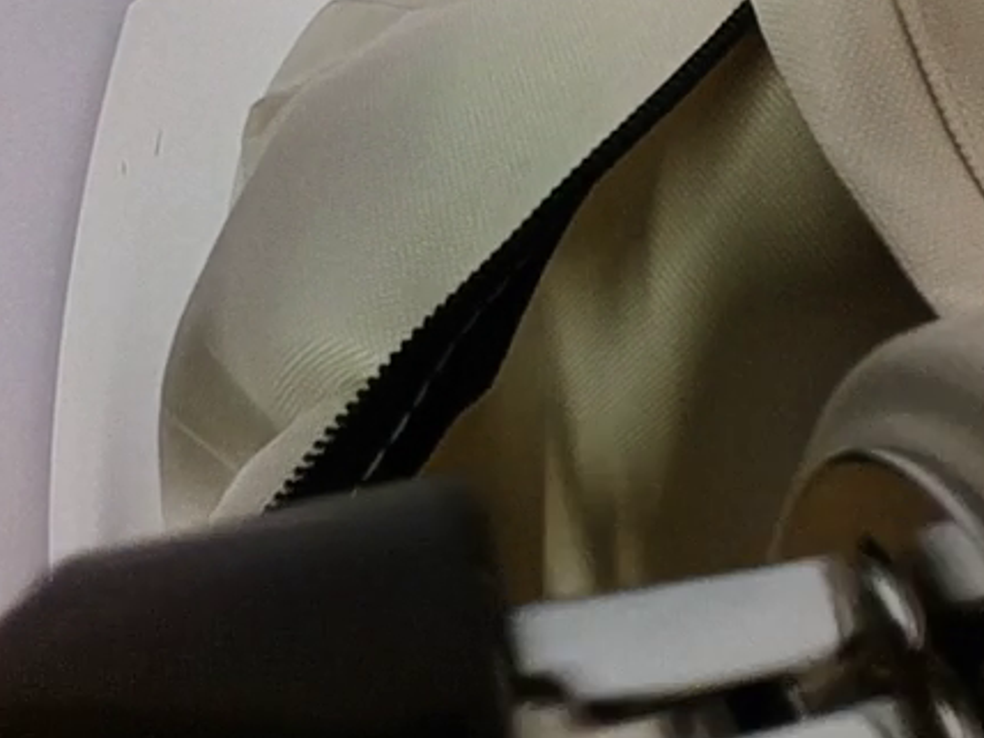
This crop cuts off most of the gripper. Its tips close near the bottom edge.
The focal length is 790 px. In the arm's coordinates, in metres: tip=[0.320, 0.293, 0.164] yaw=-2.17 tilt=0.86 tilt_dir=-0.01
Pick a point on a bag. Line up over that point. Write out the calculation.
Bag: at (959, 83)
Where the gripper would land: (890, 572)
Error right in the image ≈ 0.049 m
Error up in the image ≈ 0.076 m
Image right, in the arm's axes = (cos(yaw), sin(yaw)) = (cos(-2.17), sin(-2.17)) = (-0.564, -0.826)
Image up, in the arm's axes = (-sin(yaw), cos(yaw)) = (0.826, -0.564)
Move = error right * image right + error up * image up = 0.049 * (-0.564, -0.826) + 0.076 * (0.826, -0.564) = (0.035, -0.083) m
Goal = tip + move = (0.320, 0.293) + (0.035, -0.083) = (0.355, 0.210) m
Length of the move = sqrt(0.035^2 + (-0.083)^2) = 0.090 m
Lined up before the move (within 0.02 m)? 0.090 >= 0.02, so no
